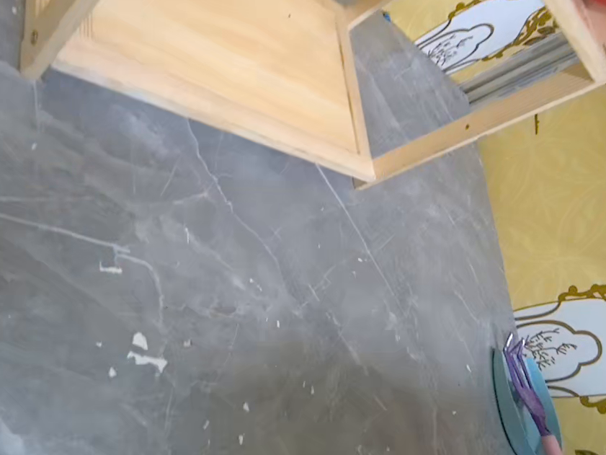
how far away is the spot at (288,235) from the camera in this shot
Answer in a sentence.
The photo places the spot at (288,235) at a depth of 373 mm.

The spot at (442,342) or the spot at (24,438): which one is farther away from the camera? Answer in a sentence.
Of the spot at (442,342) and the spot at (24,438), the one with the larger depth is the spot at (442,342).

Need depth of the spot at (243,187) from the camera. Answer in a sentence.
From where the picture was taken, the spot at (243,187) is about 349 mm away.

How far back from the lens is the spot at (573,13)? Answer in a sentence.
The camera is separated from the spot at (573,13) by 275 mm.

